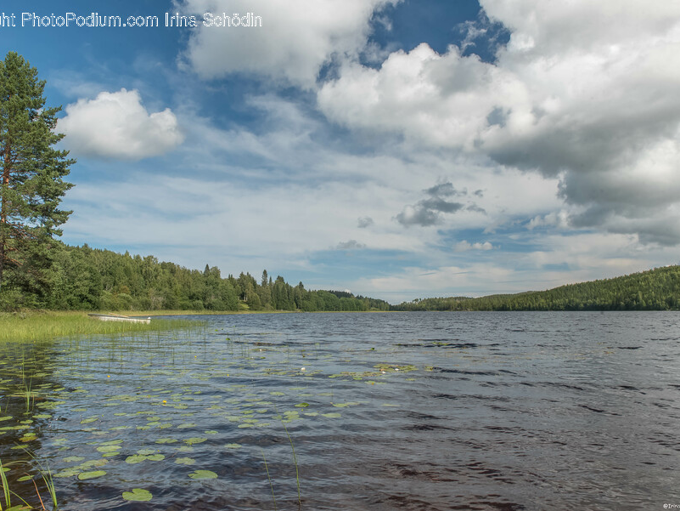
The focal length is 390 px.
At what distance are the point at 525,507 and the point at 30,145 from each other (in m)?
51.4

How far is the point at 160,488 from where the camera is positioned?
581 centimetres

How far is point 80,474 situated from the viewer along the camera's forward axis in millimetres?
6070

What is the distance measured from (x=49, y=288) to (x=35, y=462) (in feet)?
163

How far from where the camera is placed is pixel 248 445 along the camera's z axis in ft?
25.9

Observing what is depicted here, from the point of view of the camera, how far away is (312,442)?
8199 mm

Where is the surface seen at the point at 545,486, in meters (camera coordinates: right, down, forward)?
(3.34, 3.77, 6.44)

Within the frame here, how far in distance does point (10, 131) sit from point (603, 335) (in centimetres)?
6360

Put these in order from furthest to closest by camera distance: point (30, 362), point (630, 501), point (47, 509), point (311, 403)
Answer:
point (30, 362)
point (311, 403)
point (630, 501)
point (47, 509)

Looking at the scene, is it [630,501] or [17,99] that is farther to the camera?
[17,99]

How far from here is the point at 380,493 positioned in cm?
602

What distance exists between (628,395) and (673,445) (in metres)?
5.18

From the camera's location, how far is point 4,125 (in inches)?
1485

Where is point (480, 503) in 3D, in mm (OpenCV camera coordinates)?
(2062, 3669, 5807)

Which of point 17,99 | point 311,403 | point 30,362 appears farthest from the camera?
point 17,99

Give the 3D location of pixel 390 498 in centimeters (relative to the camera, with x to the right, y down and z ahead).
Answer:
(76, 365, 585)

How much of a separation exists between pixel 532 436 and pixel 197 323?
5299 centimetres

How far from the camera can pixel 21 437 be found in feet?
25.1

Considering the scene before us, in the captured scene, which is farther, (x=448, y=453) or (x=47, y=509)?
(x=448, y=453)

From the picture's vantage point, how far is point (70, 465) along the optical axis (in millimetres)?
6429

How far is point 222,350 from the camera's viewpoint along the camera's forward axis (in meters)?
25.3

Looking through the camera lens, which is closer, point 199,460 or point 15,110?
point 199,460

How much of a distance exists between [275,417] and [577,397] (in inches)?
387
